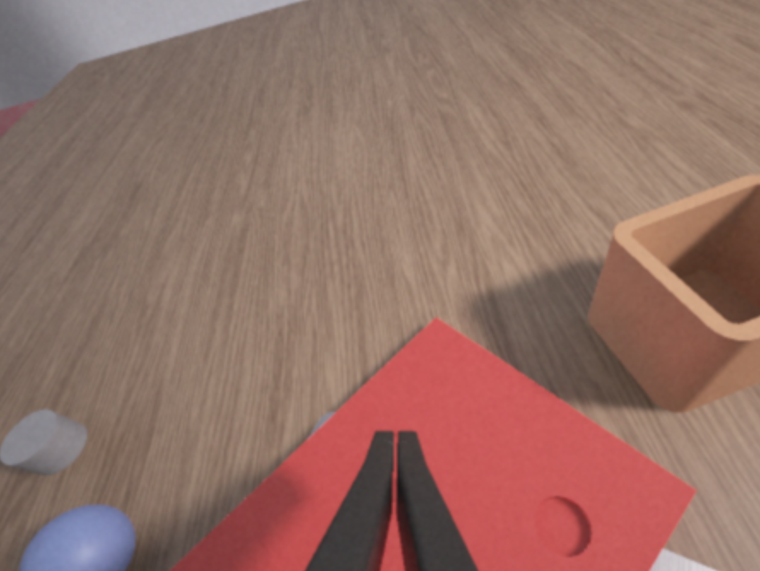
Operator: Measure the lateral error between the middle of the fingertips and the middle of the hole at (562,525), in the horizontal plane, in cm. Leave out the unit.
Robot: 6.4
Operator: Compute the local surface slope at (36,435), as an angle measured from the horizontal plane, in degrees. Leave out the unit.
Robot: 0
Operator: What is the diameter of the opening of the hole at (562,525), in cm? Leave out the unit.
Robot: 2.3
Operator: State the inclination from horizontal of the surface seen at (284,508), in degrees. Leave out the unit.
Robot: 0
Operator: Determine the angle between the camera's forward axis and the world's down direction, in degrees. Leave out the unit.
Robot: 44
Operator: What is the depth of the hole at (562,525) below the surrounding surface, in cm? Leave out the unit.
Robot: 0.5
